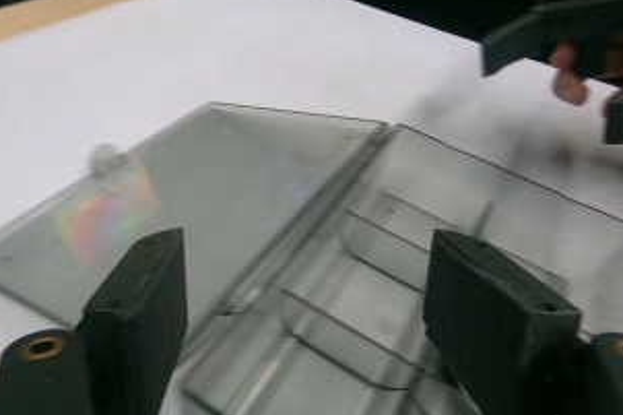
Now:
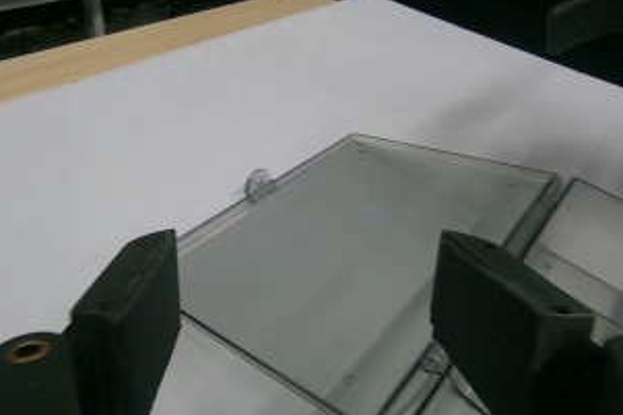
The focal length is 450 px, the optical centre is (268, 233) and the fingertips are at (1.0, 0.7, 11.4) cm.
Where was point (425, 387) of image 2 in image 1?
[219, 327]
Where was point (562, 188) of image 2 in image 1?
[384, 134]
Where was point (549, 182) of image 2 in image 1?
[376, 130]
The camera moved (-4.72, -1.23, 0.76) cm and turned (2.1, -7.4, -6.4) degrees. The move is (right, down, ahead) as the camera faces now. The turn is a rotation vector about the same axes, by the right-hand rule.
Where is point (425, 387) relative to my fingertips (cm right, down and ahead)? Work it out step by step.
Same point in image 1: (219, 327)
Lens distortion: small
Without the rotation = (219, 327) rotated by (-2.1, 7.4, 6.4) degrees = (266, 341)
Shift in x = 266 - 425 = -159 px
Pixels from centre = 266 - 268 = -2 px
Depth = (focal length · move right - pixels from centre · move ahead) / shift = (450 · (-4.72) - (-2) · 0.76) / (-159) = (-2124 - (-1.52)) / (-159) = -2122.48 / (-159) = 13.3 cm
Right of the camera = (x - centre x) · depth / focal length = (425 - 268) · 13.3 / 450 = 4.6 cm
Down from the camera = (y - centre y) · depth / focal length = (387 - 233) · 13.3 / 450 = 4.6 cm
Offset = (right, down, depth) - fingertips = (4.6, 4.6, 13.3) - (1.0, 0.7, 11.4) = (3.6, 3.9, 1.9) cm
Between the fingers? no
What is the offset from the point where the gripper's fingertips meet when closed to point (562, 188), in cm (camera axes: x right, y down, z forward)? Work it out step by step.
Same point in image 1: (384, 134)
Lens distortion: small
Without the rotation = (384, 134) rotated by (-2.1, 7.4, 6.4) degrees = (457, 164)
Shift in x = 457 - 562 = -105 px
Pixels from centre = 457 - 268 = 189 px
Depth = (focal length · move right - pixels from centre · move ahead) / shift = (450 · (-4.72) - 189 · 0.76) / (-105) = (-2124 - 143.64) / (-105) = -2267.64 / (-105) = 21.6 cm
Right of the camera ≈ 14.3 cm
Down from the camera ≈ -2.2 cm
Offset = (right, down, depth) - fingertips = (14.3, -2.2, 21.6) - (1.0, 0.7, 11.4) = (13.3, -2.9, 10.2) cm
Between the fingers? no
